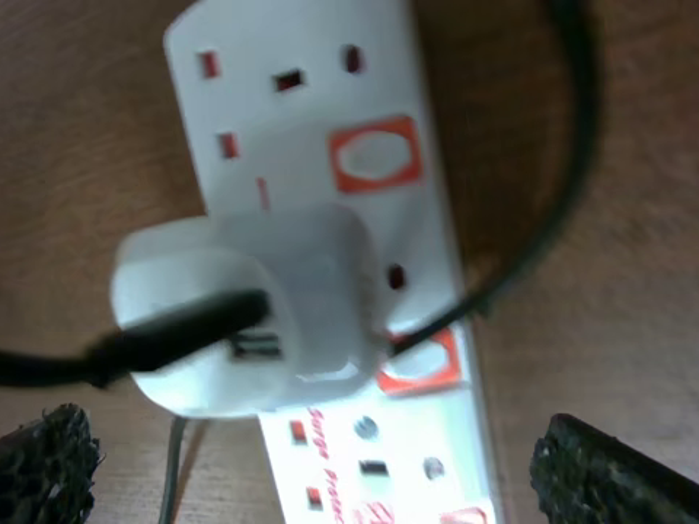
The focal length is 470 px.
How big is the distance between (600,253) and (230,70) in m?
0.11

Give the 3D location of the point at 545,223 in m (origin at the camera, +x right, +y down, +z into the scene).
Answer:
(0.053, -0.011, 0.132)

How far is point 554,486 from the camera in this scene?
0.09 m

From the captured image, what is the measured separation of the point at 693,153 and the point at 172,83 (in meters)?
0.15

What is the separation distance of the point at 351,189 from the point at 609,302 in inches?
2.98

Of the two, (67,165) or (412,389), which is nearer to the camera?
(412,389)

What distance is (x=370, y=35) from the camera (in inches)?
4.50

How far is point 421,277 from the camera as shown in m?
0.12

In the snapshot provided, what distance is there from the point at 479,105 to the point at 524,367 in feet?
0.25

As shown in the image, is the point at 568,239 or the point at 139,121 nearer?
the point at 568,239

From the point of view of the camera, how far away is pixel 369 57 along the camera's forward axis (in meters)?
0.12

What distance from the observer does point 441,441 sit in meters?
0.13

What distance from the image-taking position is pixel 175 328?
7.5 cm

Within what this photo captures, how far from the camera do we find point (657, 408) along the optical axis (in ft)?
0.43

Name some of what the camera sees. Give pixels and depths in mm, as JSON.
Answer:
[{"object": "white adapter", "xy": [318, 313], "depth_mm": 94}, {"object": "socket", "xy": [354, 160], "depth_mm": 119}]

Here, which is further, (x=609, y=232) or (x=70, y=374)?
(x=609, y=232)

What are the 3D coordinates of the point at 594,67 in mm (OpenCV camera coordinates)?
(61, -49, 121)

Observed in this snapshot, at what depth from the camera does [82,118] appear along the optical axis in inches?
6.98
